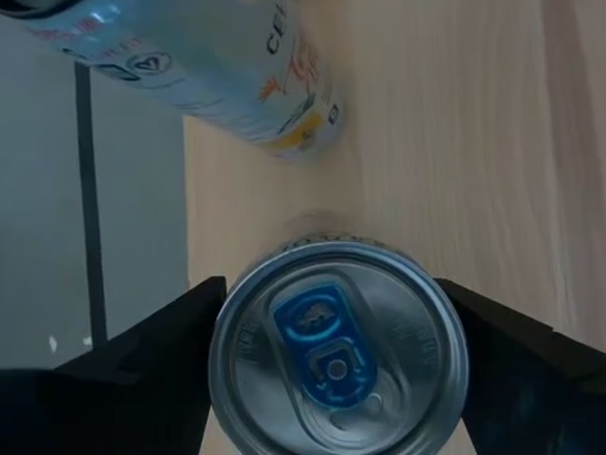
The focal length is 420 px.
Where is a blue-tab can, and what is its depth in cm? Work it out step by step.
Position in the image: (340, 363)
Endpoints: (213, 344), (464, 344)
Apparent size = 464 - 213 = 251 px
Actual size ≈ 5.0 cm
Distance from the camera = focal length * actual size / apparent size = 420 * 5.0 / 251 = 8.4 cm
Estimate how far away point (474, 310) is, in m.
0.084
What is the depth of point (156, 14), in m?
0.093
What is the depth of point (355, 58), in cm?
21.8
